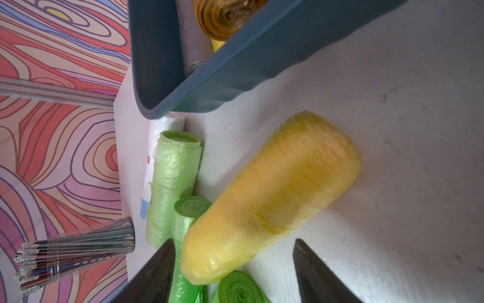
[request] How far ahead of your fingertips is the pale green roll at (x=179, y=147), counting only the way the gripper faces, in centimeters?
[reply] 10.6 centimeters
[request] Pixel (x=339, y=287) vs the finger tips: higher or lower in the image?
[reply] lower
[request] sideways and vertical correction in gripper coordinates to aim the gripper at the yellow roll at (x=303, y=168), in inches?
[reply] 1.4 inches to the right, 1.6 inches up
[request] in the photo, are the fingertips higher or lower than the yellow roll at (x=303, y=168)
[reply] lower
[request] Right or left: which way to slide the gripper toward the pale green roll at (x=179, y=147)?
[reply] left
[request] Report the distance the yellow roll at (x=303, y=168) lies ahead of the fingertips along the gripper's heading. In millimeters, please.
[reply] 11 millimeters
